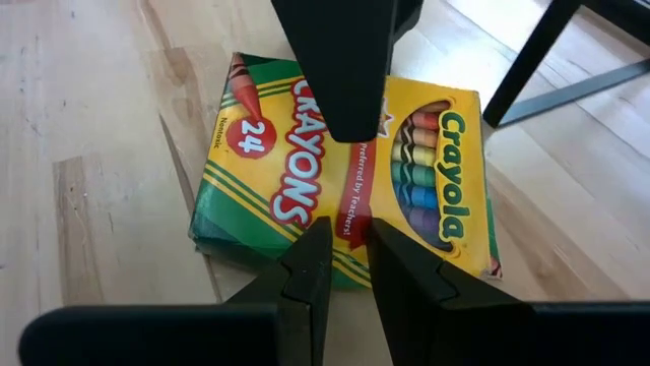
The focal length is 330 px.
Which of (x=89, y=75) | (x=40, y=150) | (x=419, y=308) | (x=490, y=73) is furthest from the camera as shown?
(x=490, y=73)

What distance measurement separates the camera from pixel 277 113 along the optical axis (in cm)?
11.9

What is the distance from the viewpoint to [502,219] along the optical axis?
0.475 ft

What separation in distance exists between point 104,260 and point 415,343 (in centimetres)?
10.2

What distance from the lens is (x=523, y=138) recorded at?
17.5cm

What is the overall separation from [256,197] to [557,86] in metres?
0.205

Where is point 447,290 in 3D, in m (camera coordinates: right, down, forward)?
(0.024, 0.021, 0.063)

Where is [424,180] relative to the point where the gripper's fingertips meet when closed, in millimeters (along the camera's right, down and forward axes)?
(24, -18, 5)

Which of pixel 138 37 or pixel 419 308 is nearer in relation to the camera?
pixel 419 308

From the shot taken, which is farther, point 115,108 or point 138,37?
point 138,37

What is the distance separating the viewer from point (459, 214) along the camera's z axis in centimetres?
11.1

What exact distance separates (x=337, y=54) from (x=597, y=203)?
15.9 centimetres

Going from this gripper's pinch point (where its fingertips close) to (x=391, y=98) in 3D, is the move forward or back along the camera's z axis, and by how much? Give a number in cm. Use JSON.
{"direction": "forward", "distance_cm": 1.9}

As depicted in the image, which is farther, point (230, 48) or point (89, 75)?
point (230, 48)

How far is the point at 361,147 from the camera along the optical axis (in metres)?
0.117

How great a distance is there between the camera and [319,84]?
0.257ft

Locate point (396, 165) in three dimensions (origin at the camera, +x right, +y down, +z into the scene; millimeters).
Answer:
(26, -5, 116)

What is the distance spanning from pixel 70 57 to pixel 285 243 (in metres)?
0.145

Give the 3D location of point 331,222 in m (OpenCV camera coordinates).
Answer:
(0.003, 0.014, 0.105)

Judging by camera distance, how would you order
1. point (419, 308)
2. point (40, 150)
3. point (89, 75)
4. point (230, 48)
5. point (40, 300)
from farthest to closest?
point (230, 48)
point (89, 75)
point (40, 150)
point (40, 300)
point (419, 308)

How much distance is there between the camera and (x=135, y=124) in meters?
0.142

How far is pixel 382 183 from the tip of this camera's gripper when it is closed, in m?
0.020

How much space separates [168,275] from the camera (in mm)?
111

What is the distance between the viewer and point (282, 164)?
0.112 metres

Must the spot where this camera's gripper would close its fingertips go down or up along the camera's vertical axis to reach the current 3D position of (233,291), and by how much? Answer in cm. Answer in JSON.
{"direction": "down", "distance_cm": 1.9}
